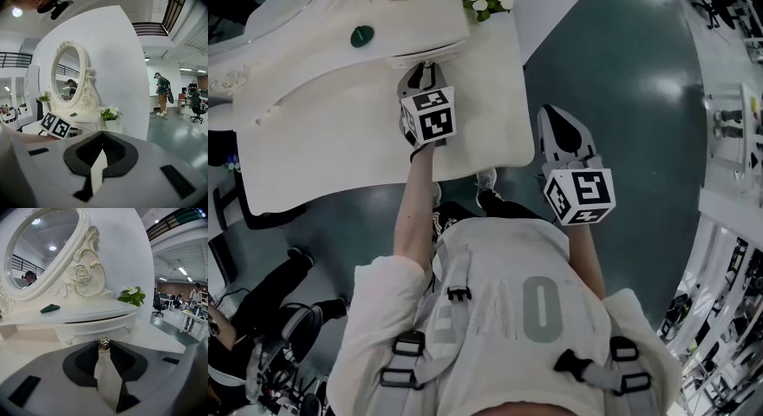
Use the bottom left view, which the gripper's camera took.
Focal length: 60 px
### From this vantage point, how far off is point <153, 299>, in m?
about 0.345 m

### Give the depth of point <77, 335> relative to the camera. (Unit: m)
about 0.099 m

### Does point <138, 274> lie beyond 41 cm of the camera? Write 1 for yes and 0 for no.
0

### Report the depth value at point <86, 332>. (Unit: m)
about 0.100 m

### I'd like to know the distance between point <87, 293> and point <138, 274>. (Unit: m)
about 0.289 m

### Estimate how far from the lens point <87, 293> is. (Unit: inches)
about 8.1 in

